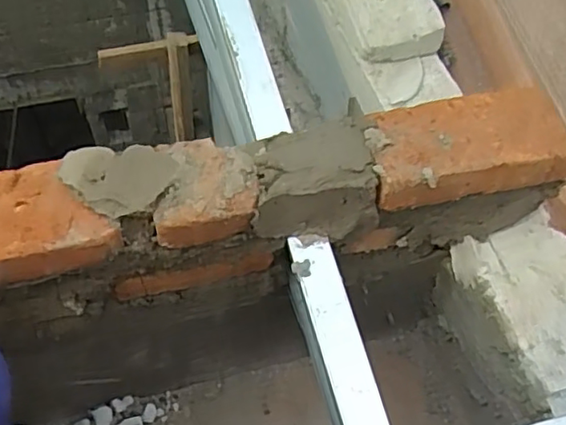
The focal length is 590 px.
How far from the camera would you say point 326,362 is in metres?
0.455

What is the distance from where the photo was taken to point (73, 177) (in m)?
0.466

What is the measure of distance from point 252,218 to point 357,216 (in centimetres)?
8.9

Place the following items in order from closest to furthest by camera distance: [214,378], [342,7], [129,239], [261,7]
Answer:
[129,239] < [214,378] < [342,7] < [261,7]

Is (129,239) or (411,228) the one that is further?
(411,228)

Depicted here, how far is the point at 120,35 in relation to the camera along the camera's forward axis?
101.45 inches

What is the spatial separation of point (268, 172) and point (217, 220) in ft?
0.198

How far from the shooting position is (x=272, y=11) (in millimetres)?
1053

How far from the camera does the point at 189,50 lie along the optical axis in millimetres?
1701

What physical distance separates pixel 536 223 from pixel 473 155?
124 millimetres

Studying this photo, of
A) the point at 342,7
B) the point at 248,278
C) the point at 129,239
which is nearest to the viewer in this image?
the point at 129,239

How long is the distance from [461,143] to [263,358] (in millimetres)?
317

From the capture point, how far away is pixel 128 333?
530 mm

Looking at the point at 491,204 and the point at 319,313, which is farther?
the point at 491,204

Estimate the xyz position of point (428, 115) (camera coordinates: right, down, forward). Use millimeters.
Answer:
(129, -86, 531)

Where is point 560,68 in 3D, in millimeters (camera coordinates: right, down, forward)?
(494, -256, 1081)

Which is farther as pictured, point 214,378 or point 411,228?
point 214,378

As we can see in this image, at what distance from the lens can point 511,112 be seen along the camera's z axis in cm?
54.3

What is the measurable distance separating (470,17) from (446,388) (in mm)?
737

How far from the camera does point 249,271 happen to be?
1.746ft

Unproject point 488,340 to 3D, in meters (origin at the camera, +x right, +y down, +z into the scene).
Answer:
(0.184, 0.115, 0.534)

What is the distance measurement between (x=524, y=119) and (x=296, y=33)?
0.517m

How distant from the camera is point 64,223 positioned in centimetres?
44.7
